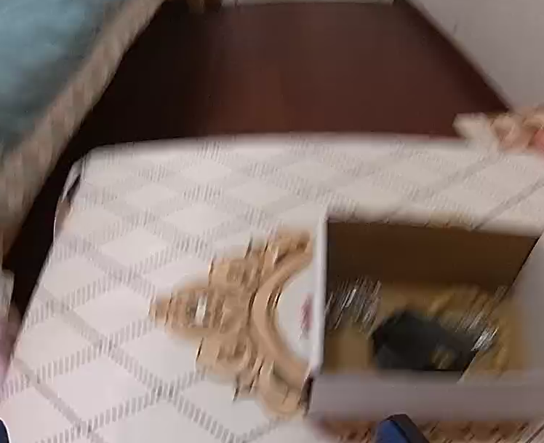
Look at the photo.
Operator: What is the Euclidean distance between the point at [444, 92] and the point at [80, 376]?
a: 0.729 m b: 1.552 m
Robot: b: 1.552 m
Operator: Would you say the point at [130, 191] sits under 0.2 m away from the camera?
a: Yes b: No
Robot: b: No
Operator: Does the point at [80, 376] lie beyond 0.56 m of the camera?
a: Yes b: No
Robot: b: No
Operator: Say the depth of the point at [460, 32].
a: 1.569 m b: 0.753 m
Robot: a: 1.569 m
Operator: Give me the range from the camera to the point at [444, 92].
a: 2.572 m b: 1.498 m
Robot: b: 1.498 m
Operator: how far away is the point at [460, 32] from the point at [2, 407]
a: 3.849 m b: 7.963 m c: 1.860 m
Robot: c: 1.860 m
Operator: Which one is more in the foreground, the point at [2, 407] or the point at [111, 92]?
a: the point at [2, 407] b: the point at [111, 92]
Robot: a: the point at [2, 407]
